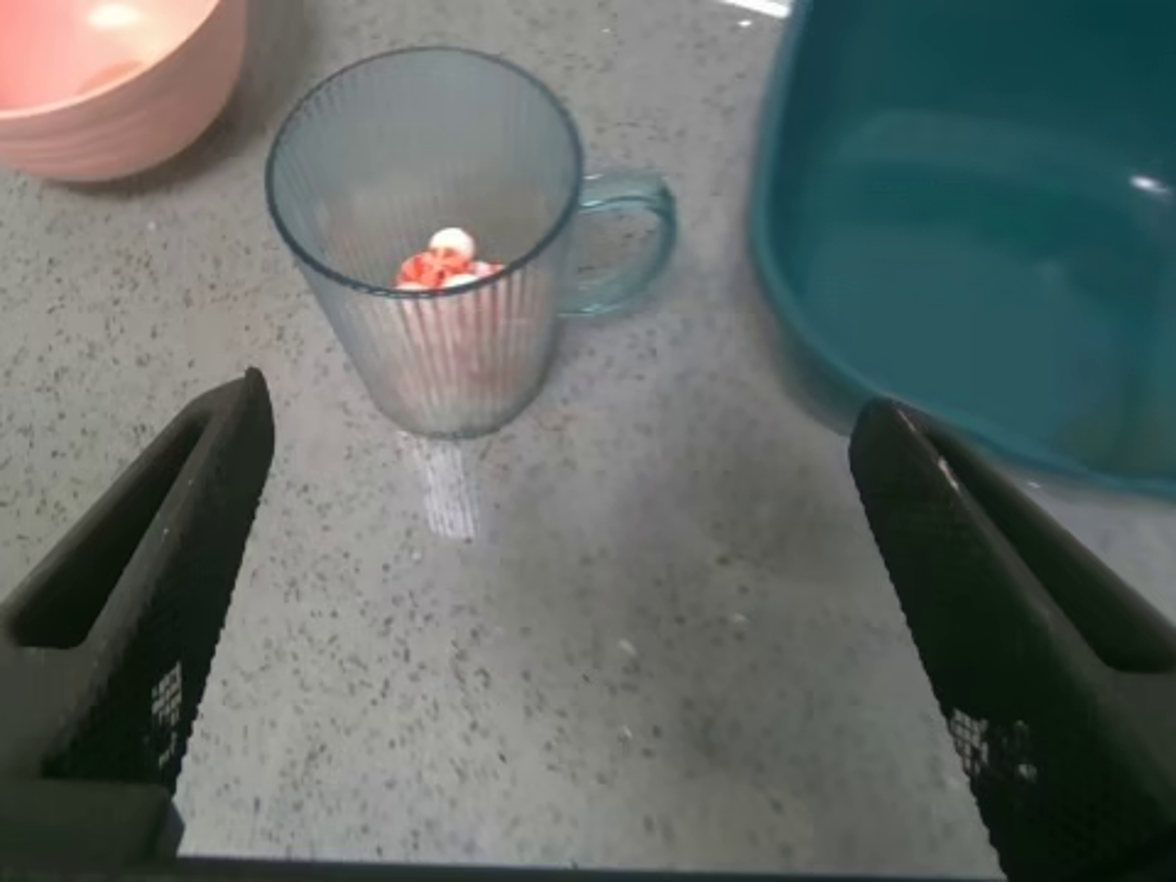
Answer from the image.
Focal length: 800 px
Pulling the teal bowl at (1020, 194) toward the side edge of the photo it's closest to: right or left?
right

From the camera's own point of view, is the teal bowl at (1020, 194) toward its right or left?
right

